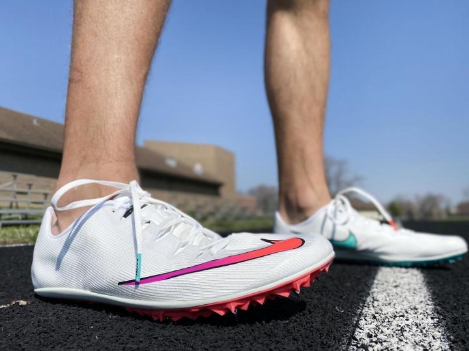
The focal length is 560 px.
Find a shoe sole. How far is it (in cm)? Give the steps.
Location: (193, 309)
Endpoints: (34, 291), (326, 270)
Size in the image = √((326 − 34)² + (291 − 270)²) = 293 px
True size ≈ 25.0 cm
Depth = focal length × true size / size in the image = 560 × 25.0 / 293 = 47.8 cm
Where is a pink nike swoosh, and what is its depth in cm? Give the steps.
Location: (225, 261)
Endpoints: (119, 285), (303, 240)
Size in the image = √((303 − 119)² + (285 − 240)²) = 189 px
True size ≈ 16.6 cm
Depth = focal length × true size / size in the image = 560 × 16.6 / 189 = 49.2 cm
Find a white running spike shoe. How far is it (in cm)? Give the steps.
Location: (165, 257)
Endpoints: (34, 247), (324, 270)
Size in the image = √((324 − 34)² + (270 − 247)²) = 291 px
True size ≈ 26.5 cm
Depth = focal length × true size / size in the image = 560 × 26.5 / 291 = 51.0 cm
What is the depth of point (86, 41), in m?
0.557
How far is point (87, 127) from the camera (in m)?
0.553
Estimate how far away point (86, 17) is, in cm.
55.8
